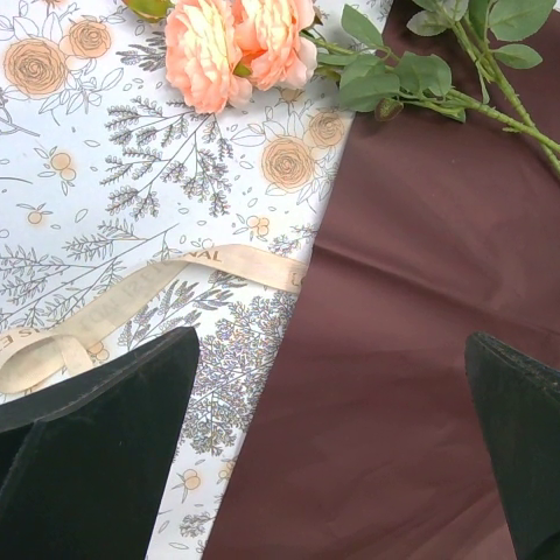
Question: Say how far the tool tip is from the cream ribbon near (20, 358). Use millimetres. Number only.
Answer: 261

